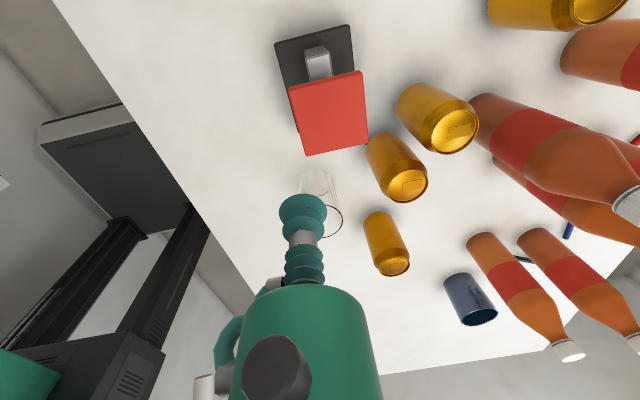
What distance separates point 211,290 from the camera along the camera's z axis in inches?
70.77

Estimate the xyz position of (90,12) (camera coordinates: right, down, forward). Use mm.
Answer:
(-258, -211, 271)

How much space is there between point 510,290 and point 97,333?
1409mm

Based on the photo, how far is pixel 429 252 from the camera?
1.859ft

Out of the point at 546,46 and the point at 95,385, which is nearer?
the point at 546,46

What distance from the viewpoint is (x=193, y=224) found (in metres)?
0.909

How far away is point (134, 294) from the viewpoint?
1.171 metres

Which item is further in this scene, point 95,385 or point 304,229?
point 95,385

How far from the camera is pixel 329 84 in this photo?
18.8 cm

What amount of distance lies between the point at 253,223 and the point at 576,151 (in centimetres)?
45.6

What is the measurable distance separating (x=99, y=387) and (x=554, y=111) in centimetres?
94.6

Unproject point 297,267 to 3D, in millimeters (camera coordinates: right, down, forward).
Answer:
(-8, 25, 89)

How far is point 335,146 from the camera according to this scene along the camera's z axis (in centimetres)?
21.9

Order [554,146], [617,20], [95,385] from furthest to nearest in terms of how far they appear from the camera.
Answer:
1. [95,385]
2. [617,20]
3. [554,146]

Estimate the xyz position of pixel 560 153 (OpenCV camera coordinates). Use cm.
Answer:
(22.8, -4.4, 22.8)

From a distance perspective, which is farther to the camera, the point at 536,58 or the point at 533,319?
the point at 533,319

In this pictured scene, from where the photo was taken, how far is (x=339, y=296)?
69mm

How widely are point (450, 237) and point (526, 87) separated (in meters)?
0.312

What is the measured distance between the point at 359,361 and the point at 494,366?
2450mm

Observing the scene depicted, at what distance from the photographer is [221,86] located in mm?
325

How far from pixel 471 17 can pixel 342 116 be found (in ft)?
0.811

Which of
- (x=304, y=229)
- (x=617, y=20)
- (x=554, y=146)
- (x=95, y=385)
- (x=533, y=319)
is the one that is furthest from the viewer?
(x=95, y=385)

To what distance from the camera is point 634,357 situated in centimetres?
165.7
